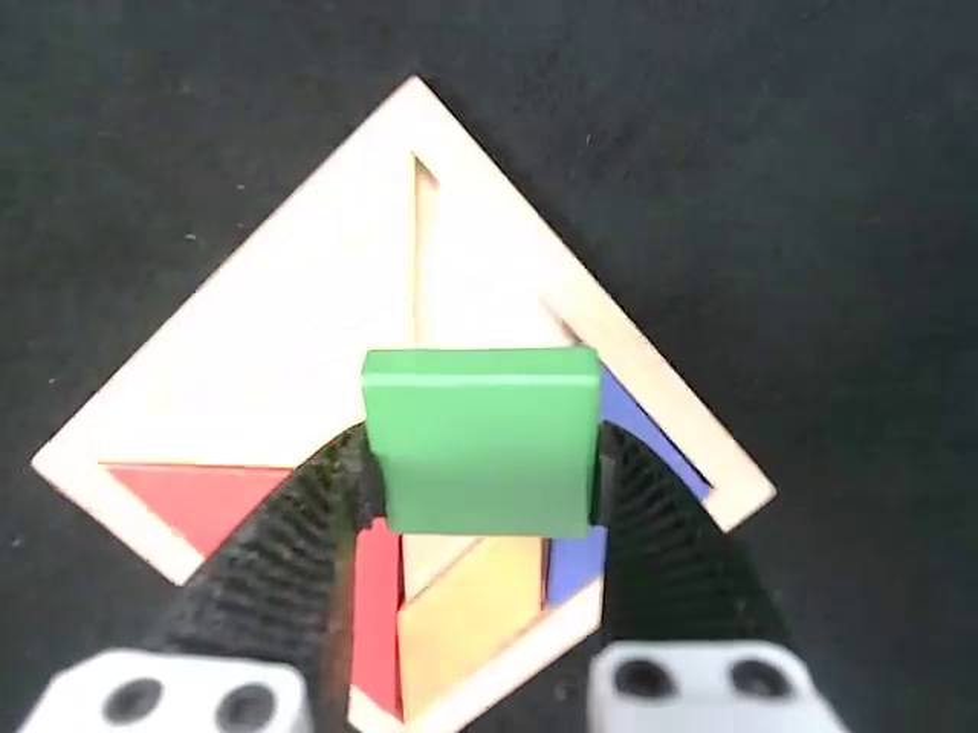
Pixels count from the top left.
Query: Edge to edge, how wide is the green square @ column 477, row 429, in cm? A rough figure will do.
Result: 4
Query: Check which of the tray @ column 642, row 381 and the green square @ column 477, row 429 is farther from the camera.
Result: tray
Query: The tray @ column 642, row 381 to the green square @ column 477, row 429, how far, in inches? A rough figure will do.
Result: 2
